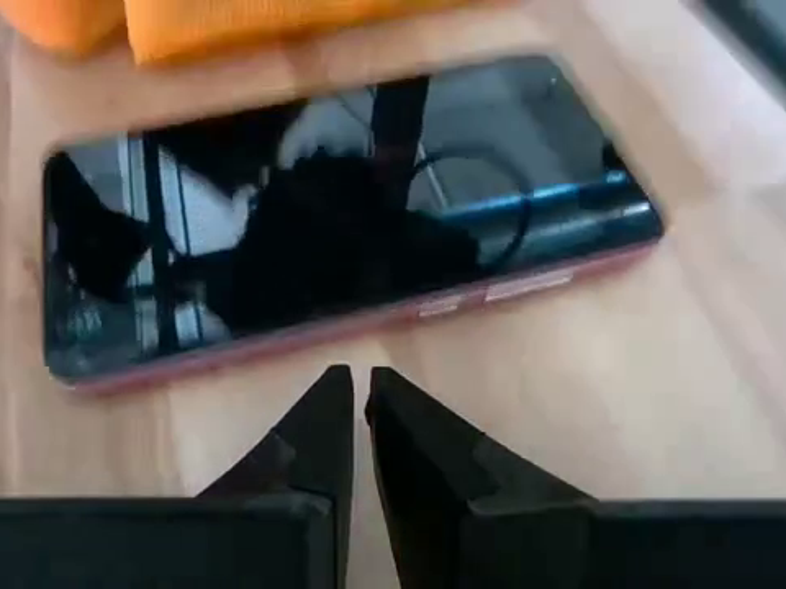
How long would a straight line from the phone near (280,226) to the orange microfiber cloth near (182,30) be? Answer in a sentence.
Answer: The estimated distance from the orange microfiber cloth near (182,30) to the phone near (280,226) is 0.078 meters.
What is the true length of the phone near (280,226), not its size in pixels? Answer in a sentence.
Answer: At full length, the phone near (280,226) measures close to 0.147 meters.
How far off is the orange microfiber cloth near (182,30) from whoever took this picture? Answer in a sentence.
Answer: The picture puts the orange microfiber cloth near (182,30) at a depth of 0.161 meters.
